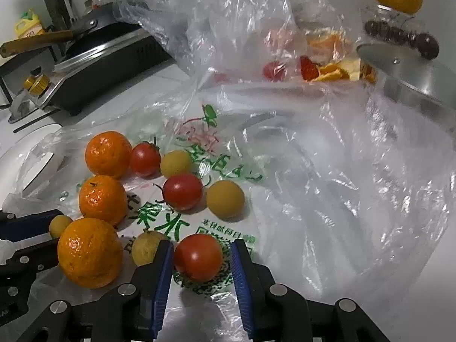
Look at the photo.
the yellow fruit at pixel (224, 196) est. width (inches): 1.0
more remote of the yellow fruit at pixel (224, 196) and the tomato at pixel (199, 255): yellow fruit
